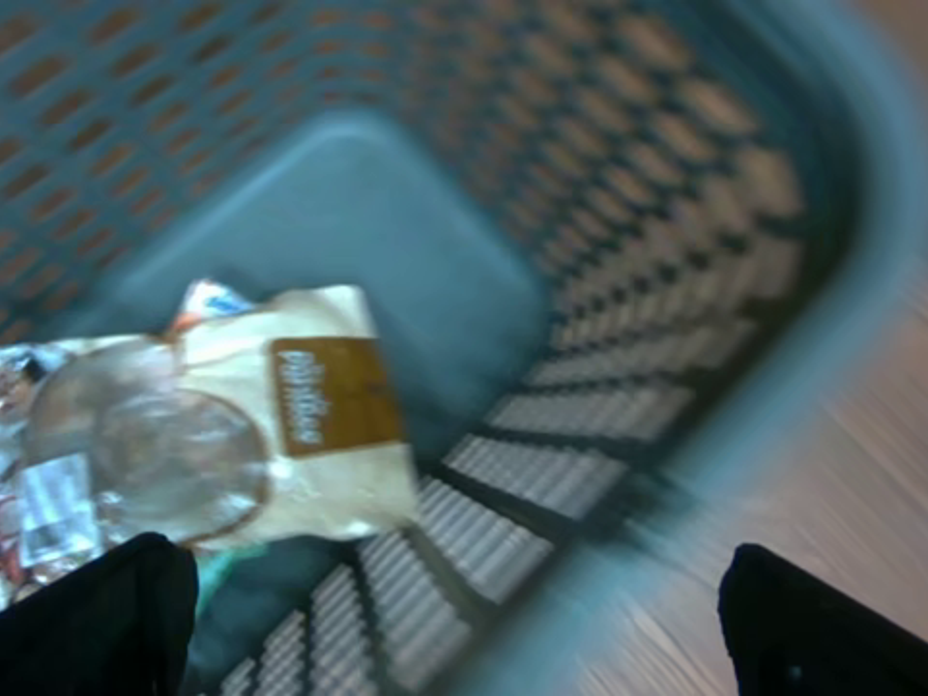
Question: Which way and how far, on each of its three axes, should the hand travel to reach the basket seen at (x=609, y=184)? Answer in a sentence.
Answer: Your fingertips get to the basket if you move the hand 8.0 centimeters to the right, 0.8 centimeters up and 24.9 centimeters forward.

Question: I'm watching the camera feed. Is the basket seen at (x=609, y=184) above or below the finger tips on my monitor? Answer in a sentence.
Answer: In the image, the basket seen at (x=609, y=184) is above the finger tips.

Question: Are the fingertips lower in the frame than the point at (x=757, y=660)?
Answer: No.

